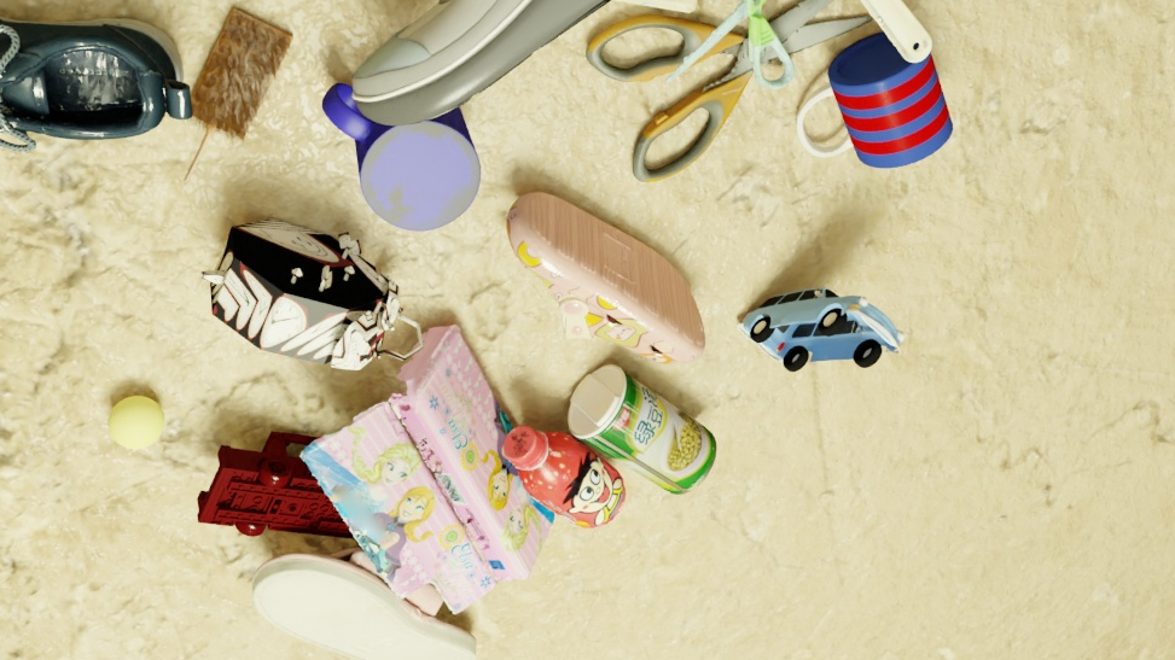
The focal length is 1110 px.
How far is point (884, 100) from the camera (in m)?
0.806
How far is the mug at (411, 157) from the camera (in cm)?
75.7
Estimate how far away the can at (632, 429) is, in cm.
94.2
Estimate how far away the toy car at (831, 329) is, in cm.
89.5
